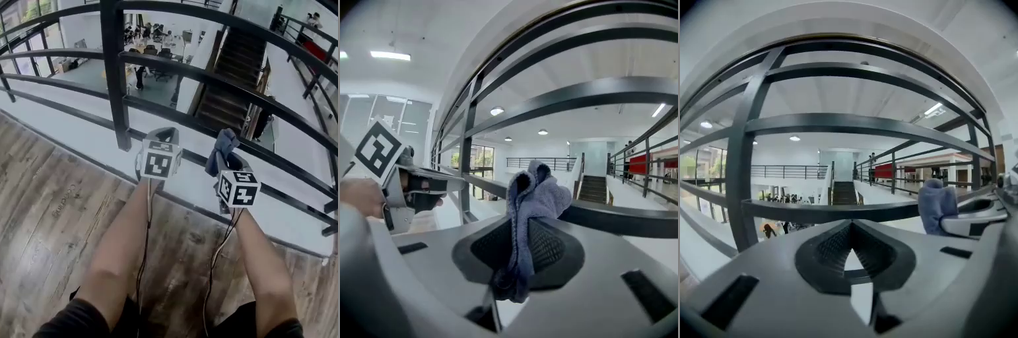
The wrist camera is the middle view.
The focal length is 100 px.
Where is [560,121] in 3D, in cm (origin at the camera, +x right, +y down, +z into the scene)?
(334.6, -310.4, 561.8)

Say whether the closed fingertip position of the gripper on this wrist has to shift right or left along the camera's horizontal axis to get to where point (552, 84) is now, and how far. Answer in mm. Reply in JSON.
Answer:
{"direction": "right", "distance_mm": 1659}

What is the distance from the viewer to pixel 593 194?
142.99 inches

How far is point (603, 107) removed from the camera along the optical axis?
3539mm

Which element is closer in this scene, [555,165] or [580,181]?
[580,181]

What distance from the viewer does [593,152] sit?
18.484ft

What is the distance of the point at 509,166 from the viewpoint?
30.491 ft

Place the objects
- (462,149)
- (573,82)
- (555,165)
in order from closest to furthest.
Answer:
1. (462,149)
2. (573,82)
3. (555,165)

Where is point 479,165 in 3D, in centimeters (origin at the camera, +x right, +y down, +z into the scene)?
(-246.9, -30.0, 826.7)

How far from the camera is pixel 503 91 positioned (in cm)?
377.7

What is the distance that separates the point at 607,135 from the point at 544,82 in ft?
14.573

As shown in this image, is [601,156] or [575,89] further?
[601,156]

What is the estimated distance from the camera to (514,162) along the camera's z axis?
8934 millimetres

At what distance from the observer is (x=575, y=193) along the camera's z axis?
3541mm

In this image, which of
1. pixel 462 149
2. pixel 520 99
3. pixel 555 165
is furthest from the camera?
pixel 555 165

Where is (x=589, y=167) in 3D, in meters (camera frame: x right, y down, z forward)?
(5.675, -0.044, 5.743)

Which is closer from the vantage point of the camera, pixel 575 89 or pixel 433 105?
pixel 575 89

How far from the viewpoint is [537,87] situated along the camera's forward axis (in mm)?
3354

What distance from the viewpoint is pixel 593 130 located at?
4.377m

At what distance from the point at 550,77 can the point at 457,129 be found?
6529mm

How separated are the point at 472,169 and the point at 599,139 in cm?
983.2

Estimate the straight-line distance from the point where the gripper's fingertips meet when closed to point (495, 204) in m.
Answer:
8.149

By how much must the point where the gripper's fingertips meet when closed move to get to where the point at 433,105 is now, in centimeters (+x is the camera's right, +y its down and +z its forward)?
(-278.3, -230.3, 273.0)

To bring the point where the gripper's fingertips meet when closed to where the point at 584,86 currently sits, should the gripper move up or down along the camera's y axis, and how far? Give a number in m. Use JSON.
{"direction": "up", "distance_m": 0.227}

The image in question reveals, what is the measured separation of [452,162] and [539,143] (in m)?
6.744

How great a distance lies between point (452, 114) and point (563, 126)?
21.600ft

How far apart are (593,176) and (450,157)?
9126 millimetres
